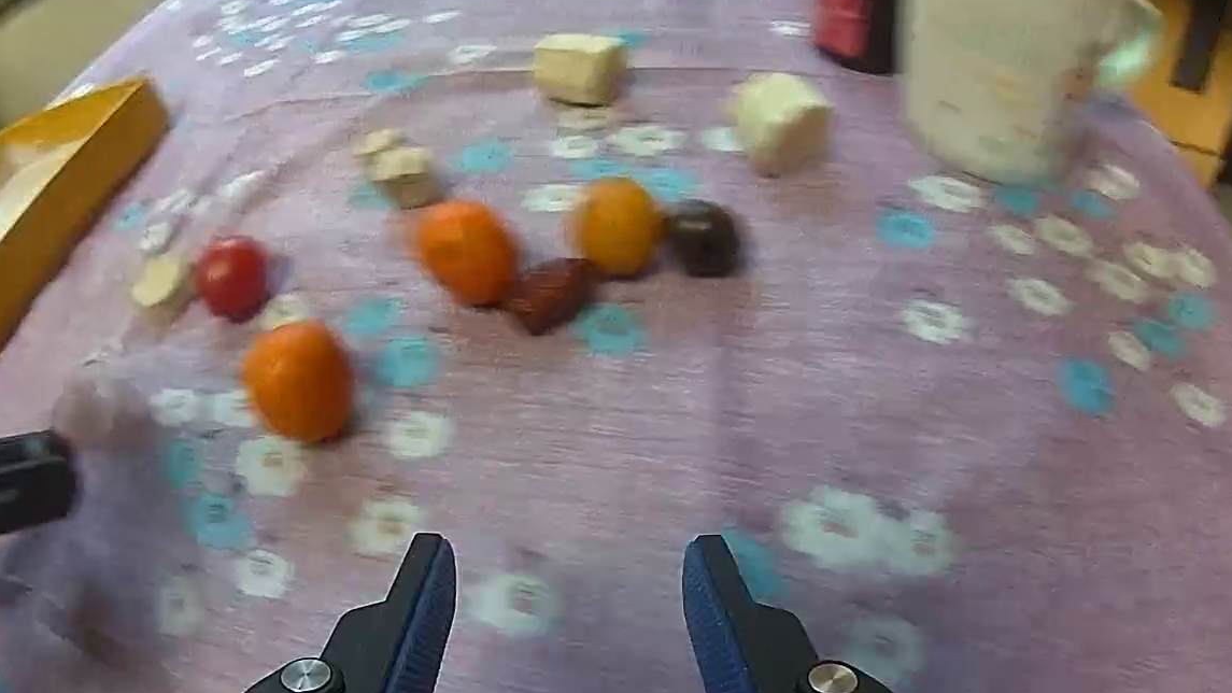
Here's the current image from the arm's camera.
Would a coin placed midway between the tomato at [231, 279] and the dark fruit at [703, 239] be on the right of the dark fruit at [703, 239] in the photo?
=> no
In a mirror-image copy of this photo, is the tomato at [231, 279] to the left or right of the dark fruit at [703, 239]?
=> right
